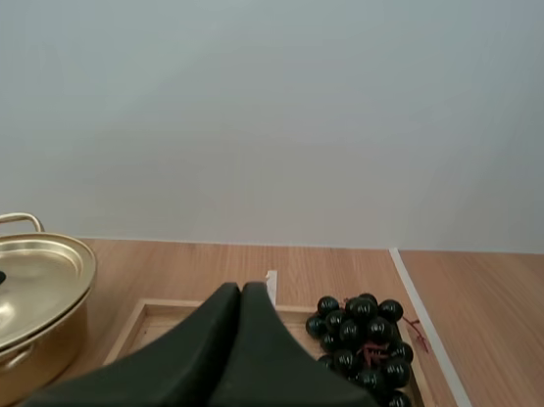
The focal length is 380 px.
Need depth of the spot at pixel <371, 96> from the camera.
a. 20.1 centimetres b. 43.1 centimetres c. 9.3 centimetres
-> b. 43.1 centimetres
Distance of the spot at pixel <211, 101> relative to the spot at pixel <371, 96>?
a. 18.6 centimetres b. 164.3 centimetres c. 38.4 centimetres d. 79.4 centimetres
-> a. 18.6 centimetres
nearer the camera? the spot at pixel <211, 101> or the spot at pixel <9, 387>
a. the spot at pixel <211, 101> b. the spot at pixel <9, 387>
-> b. the spot at pixel <9, 387>
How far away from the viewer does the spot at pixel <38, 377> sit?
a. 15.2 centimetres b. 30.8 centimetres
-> b. 30.8 centimetres
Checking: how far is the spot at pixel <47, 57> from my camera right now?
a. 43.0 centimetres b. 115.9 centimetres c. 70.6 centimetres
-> a. 43.0 centimetres
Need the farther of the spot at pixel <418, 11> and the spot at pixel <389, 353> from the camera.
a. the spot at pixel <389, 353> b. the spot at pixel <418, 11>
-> b. the spot at pixel <418, 11>
